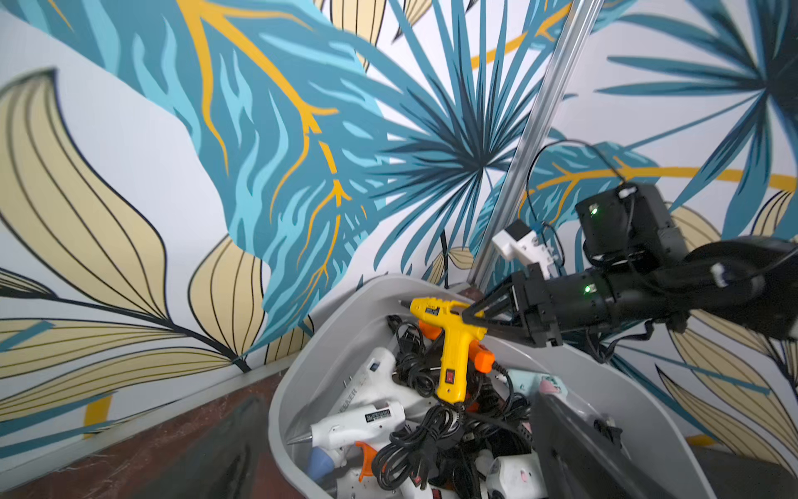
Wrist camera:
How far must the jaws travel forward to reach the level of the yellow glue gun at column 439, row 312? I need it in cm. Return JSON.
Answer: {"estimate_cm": 25.7}
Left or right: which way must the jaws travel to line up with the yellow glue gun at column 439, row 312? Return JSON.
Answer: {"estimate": "right"}
